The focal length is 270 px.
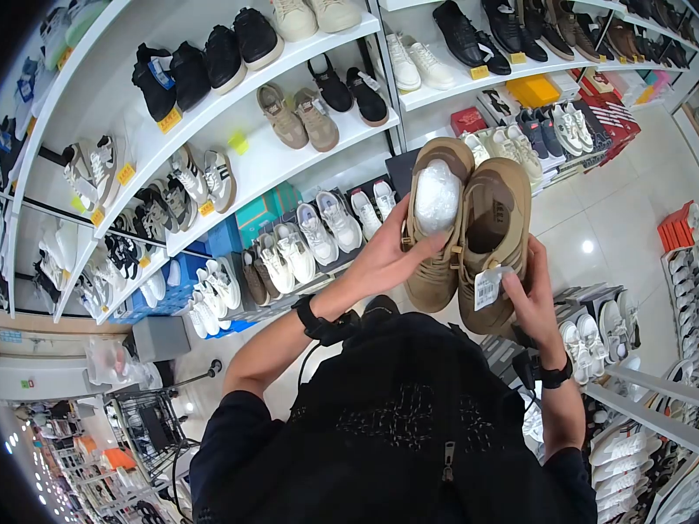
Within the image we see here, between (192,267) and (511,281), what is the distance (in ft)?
5.184

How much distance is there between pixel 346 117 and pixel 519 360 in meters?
0.896

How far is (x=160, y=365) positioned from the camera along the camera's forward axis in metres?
1.687

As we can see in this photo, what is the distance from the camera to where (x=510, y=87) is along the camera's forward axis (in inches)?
43.48

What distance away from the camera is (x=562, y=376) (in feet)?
0.902

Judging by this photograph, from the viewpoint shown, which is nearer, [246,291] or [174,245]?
[174,245]

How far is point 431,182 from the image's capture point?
288 millimetres

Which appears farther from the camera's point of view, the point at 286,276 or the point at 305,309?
the point at 286,276

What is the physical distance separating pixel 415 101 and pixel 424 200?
0.651m

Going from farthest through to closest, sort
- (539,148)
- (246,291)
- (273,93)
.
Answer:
(246,291) > (539,148) > (273,93)

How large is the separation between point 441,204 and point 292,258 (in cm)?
82.8

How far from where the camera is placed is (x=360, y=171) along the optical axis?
1.578 metres

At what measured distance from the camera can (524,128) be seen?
2.978 ft

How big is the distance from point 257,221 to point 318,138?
532 millimetres

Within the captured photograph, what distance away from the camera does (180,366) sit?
1.725m

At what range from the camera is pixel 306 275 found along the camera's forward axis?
108.4 cm

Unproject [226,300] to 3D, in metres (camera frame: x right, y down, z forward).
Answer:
(-0.586, 0.179, 1.172)

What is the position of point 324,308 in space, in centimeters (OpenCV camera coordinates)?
(-3.1, 5.8, 33.3)

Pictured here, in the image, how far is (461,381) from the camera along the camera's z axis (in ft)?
0.856

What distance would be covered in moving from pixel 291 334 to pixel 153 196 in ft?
3.211

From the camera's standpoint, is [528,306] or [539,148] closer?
[528,306]

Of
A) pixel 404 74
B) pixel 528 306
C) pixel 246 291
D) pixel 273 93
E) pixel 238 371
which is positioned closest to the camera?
pixel 528 306

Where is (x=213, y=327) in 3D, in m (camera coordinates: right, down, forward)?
(-0.771, 0.366, 1.349)
